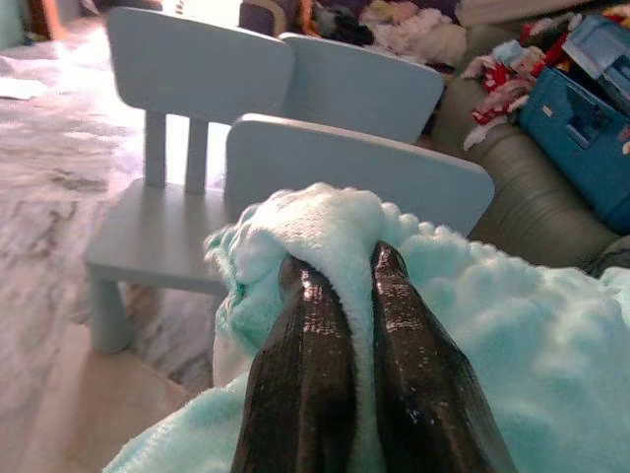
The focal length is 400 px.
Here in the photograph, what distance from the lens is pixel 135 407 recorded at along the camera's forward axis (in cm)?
84.0

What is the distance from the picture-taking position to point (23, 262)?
103.4 cm

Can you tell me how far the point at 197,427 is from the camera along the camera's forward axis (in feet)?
0.269

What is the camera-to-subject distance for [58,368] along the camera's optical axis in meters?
0.868

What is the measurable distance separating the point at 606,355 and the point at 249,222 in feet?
0.321

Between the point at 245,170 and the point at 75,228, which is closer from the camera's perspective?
the point at 245,170

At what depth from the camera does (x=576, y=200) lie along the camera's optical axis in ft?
3.070

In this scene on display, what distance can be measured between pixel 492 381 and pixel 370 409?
0.044 metres

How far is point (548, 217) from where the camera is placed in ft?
3.098

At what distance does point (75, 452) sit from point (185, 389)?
0.732 ft

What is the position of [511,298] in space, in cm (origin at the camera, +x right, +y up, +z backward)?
(5.7, -1.8, -11.8)

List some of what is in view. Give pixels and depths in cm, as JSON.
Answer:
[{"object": "fabric", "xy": [336, 232], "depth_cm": 8.7}]

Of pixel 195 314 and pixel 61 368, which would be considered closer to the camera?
pixel 61 368

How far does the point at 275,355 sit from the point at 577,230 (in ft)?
3.259

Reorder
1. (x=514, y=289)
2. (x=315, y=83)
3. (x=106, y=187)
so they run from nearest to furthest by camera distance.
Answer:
1. (x=514, y=289)
2. (x=315, y=83)
3. (x=106, y=187)

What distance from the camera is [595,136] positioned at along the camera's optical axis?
0.931 meters

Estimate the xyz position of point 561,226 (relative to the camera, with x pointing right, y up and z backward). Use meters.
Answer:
(0.550, 0.024, -0.907)

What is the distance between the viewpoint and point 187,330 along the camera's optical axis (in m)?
0.988
